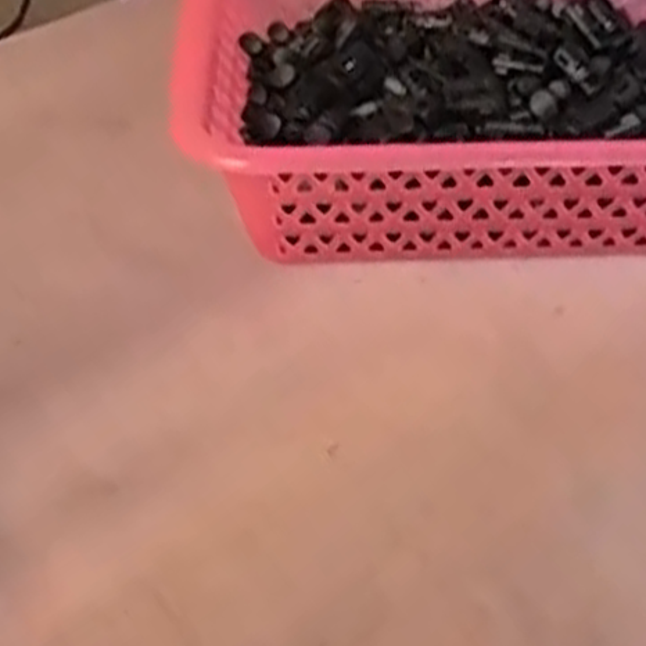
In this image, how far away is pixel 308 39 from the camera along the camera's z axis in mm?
532

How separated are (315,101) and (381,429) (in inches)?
6.43

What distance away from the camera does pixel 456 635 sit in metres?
0.325

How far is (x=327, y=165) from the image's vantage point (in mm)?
412

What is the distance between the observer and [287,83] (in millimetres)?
489

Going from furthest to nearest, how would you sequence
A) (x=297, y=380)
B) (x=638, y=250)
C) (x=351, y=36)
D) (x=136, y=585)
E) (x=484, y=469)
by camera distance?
1. (x=351, y=36)
2. (x=638, y=250)
3. (x=297, y=380)
4. (x=484, y=469)
5. (x=136, y=585)

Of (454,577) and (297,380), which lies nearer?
(454,577)

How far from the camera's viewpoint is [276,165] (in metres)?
0.409

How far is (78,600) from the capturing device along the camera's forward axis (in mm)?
338

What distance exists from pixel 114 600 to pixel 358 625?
80mm

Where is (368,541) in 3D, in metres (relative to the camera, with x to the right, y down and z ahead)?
(0.015, 0.074, 0.347)

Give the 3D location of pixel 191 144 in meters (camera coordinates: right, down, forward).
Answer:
(-0.050, -0.068, 0.416)

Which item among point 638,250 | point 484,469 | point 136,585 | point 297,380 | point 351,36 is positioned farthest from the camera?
point 351,36

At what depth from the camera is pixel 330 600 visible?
1.081 ft

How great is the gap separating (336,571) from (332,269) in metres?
0.165

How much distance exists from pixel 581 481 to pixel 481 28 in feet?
0.794

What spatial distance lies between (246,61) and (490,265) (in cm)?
15.6

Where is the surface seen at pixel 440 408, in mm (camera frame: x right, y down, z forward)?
(45, 33, 394)

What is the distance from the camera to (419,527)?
352 mm

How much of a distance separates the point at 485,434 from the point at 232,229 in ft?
0.547

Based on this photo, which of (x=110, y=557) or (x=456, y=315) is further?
(x=456, y=315)

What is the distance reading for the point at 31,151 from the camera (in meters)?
0.539

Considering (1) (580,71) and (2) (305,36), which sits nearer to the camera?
(1) (580,71)
